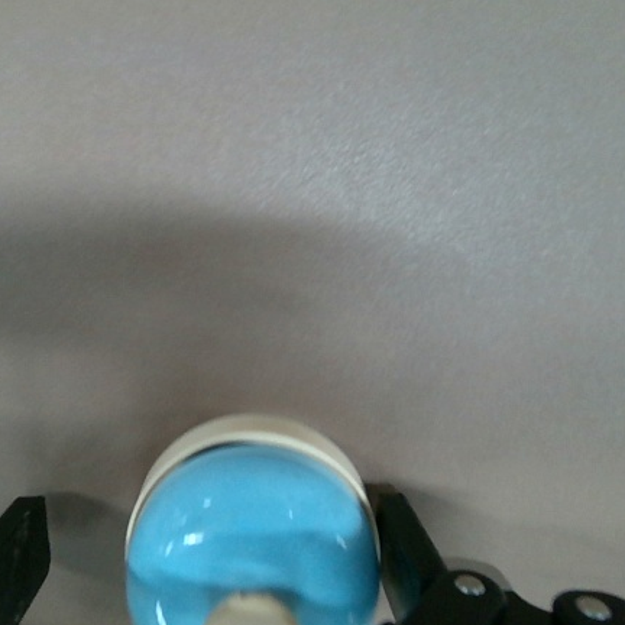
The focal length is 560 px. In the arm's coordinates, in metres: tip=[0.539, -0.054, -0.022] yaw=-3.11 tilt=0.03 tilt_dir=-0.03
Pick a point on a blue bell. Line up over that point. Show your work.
Blue bell: at (251, 549)
Where the gripper would land: (211, 505)
Gap right in the picture ≈ 0.012 m
Gap up in the picture ≈ 0.012 m (measured in the arm's xy plane; from this camera angle, the point appears below the landing spot)
Picture right, in the arm's axes = (cos(yaw), sin(yaw)) = (cos(-3.11), sin(-3.11)) = (-1.000, -0.032)
Picture up, in the arm's axes = (-sin(yaw), cos(yaw)) = (0.032, -1.000)
Move = gap right * picture right + gap up * picture up = 0.012 * (-1.000, -0.032) + 0.012 * (0.032, -1.000) = (-0.012, -0.012) m
Target = tip + move = (0.539, -0.054) + (-0.012, -0.012) = (0.527, -0.066) m
Length of the move = sqrt((-0.012)^2 + (-0.012)^2) = 0.017 m
Lined up already (within 0.02 m)? 0.017 < 0.02, so yes
